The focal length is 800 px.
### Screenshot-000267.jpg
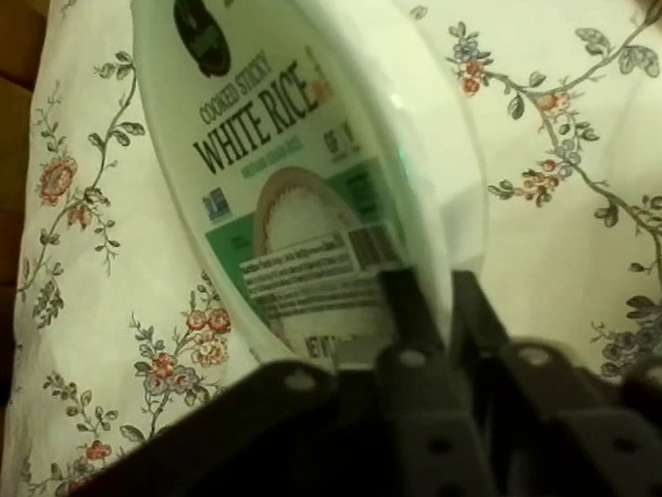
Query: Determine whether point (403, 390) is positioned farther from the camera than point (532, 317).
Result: No
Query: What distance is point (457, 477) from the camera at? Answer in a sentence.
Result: The range from the camera to point (457, 477) is 3.7 inches.
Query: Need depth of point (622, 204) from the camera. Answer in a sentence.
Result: Point (622, 204) has a depth from the camera of 12.0 inches.
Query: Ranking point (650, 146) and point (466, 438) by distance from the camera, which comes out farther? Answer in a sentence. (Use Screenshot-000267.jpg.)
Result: Of point (650, 146) and point (466, 438), the one with the larger depth is point (650, 146).
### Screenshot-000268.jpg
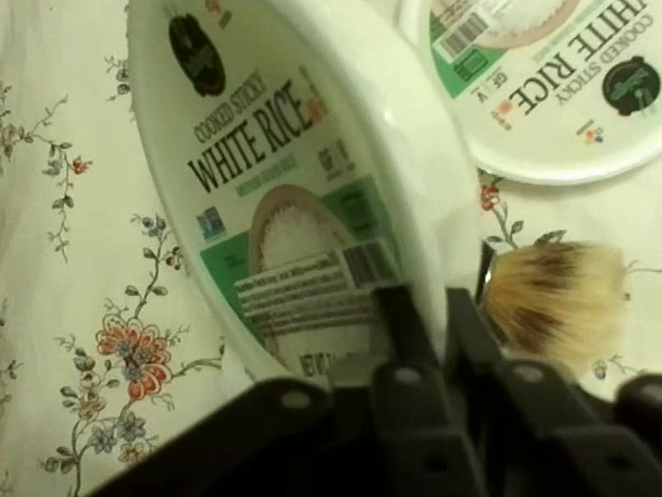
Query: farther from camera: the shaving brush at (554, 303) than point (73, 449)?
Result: No
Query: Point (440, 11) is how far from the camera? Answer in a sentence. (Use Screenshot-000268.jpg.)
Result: The scene depth at point (440, 11) is 13.5 inches.
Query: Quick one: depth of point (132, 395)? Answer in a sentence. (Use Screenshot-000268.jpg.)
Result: The estimated depth of point (132, 395) from the camera is 14.6 inches.
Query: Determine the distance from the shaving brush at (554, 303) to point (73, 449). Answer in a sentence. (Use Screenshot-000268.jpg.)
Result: Point (73, 449) lies at a distance from the shaving brush at (554, 303) of about 9.0 inches.
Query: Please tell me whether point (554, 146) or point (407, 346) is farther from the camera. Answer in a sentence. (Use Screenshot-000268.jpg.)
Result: When point (554, 146) and point (407, 346) are compared by camera distance, the farther is point (554, 146).
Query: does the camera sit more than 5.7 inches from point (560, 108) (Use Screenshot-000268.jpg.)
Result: Yes
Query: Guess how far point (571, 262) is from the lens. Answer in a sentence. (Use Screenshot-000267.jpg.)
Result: The camera is separated from point (571, 262) by 12.1 inches.
